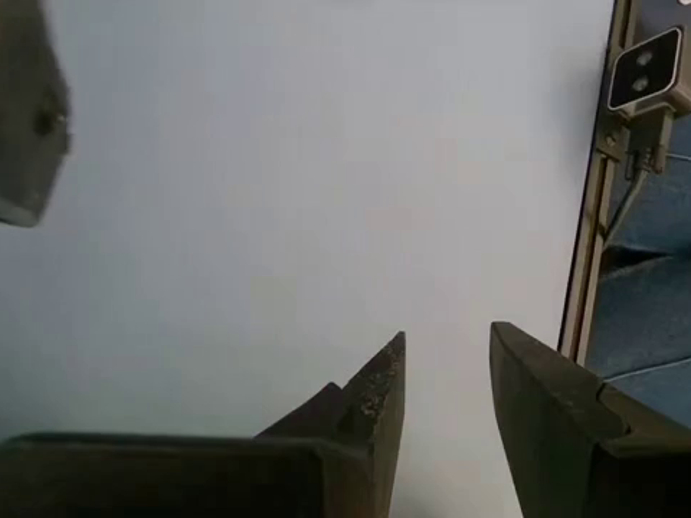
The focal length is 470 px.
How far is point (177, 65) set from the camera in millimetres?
211

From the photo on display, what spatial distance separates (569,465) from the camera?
63 millimetres

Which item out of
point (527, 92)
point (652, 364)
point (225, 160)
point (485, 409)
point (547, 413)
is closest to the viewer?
point (547, 413)

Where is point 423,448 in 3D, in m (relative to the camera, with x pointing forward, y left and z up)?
(0.226, -0.039, -0.093)

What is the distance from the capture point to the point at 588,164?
0.28 meters

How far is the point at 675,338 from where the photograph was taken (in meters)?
0.42

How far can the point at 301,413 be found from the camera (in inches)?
2.50

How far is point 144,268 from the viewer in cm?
19.8

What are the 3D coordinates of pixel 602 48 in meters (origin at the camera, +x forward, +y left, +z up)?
(0.300, -0.174, 0.143)

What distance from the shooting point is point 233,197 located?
0.21 meters

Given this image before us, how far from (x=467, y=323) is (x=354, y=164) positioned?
101 mm

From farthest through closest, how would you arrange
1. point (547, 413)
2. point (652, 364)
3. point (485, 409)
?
1. point (652, 364)
2. point (485, 409)
3. point (547, 413)

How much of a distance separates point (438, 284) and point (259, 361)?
9.6 cm

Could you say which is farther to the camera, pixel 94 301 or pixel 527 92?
pixel 527 92

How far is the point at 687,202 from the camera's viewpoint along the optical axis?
17.96 inches

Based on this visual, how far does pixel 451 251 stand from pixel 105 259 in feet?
0.52

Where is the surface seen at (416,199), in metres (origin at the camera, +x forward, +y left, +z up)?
(0.241, -0.037, 0.031)

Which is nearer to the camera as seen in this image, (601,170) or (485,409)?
(485,409)

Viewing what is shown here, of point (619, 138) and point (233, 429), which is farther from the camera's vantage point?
point (619, 138)

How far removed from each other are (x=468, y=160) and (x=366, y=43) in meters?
0.08

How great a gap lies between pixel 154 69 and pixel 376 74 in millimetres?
104

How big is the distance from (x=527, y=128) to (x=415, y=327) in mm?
140

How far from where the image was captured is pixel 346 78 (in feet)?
0.77
